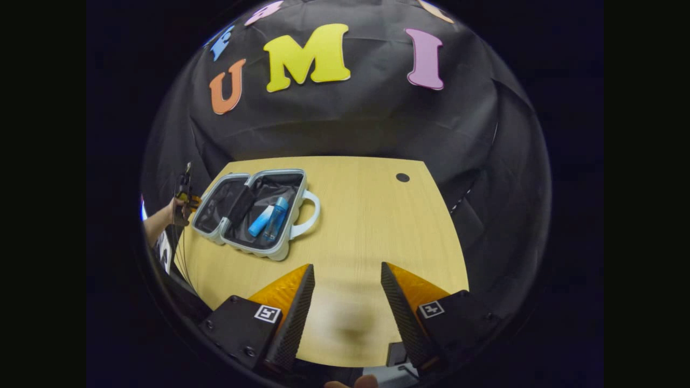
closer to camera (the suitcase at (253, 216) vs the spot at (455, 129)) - The suitcase at (253, 216)
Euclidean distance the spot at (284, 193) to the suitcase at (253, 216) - 13 centimeters
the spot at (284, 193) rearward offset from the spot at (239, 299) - 47 centimeters
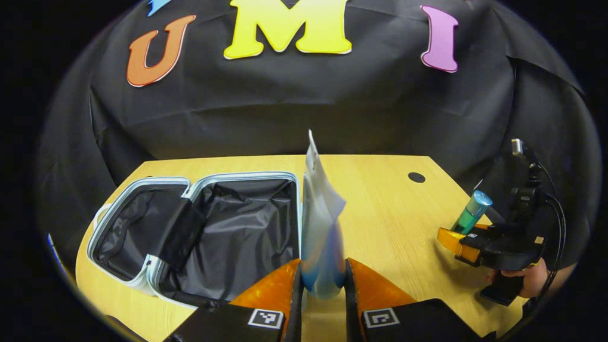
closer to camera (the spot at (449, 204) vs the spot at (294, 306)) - The spot at (294, 306)
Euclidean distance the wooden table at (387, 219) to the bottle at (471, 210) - 18 centimeters
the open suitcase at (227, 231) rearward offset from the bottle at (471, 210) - 10 centimeters
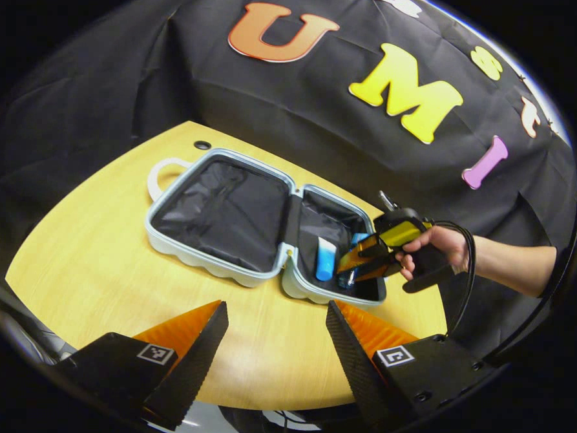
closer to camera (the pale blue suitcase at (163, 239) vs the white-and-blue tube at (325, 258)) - The pale blue suitcase
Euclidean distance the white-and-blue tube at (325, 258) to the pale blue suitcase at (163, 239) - 32 centimeters
